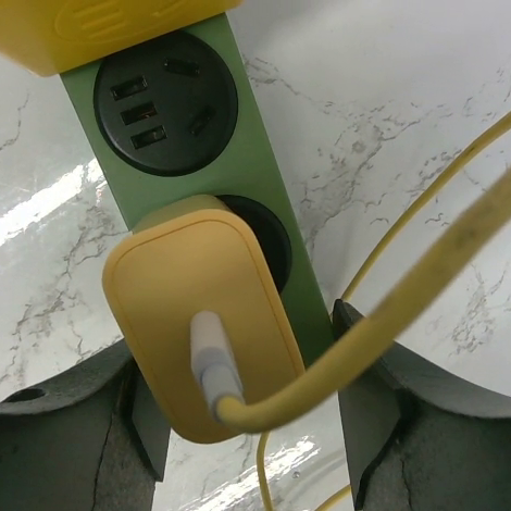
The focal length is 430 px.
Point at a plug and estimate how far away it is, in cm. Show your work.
Location: (196, 315)
Endpoints: (133, 352), (276, 285)
Apparent size = √((276 − 133)² + (352 − 285)²) = 158 px
True size ≈ 3.3 cm
Distance = focal length × true size ÷ apparent size = 430 × 3.3 ÷ 158 = 9.0 cm
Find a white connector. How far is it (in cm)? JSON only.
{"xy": [213, 364], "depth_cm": 7.4}
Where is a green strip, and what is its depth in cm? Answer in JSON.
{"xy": [266, 196], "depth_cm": 12.1}
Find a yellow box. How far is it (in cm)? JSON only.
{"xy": [94, 26], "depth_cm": 8.6}
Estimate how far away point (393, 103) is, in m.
0.15
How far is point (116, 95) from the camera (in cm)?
10.7
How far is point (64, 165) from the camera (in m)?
0.14
